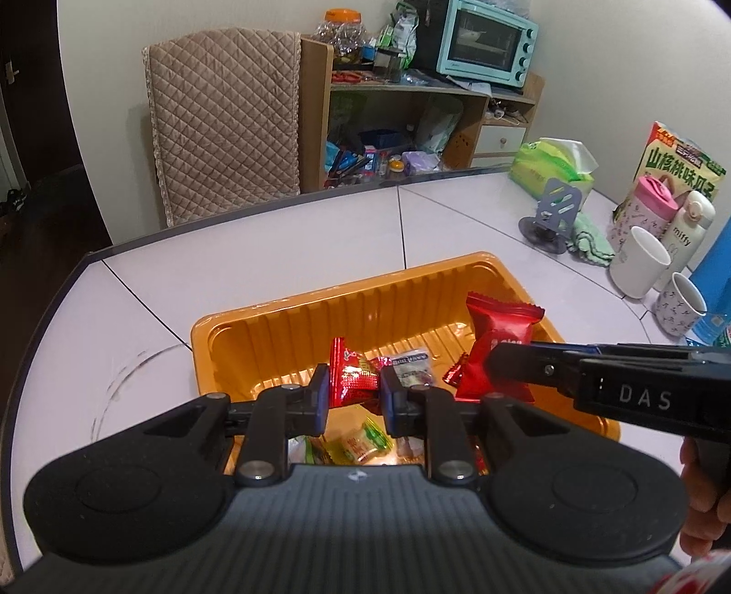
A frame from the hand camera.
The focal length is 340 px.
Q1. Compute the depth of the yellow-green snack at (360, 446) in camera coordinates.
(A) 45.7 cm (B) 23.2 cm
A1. B

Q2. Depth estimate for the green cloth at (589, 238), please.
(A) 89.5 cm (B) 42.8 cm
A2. B

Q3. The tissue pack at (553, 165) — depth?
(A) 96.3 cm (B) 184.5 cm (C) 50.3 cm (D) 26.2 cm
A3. C

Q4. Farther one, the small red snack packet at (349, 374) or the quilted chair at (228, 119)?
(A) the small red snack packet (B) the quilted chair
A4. B

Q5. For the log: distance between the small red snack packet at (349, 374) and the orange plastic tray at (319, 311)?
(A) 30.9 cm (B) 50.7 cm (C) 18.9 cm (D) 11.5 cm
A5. D

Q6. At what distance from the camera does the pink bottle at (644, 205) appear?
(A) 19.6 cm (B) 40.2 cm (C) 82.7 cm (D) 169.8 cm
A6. B

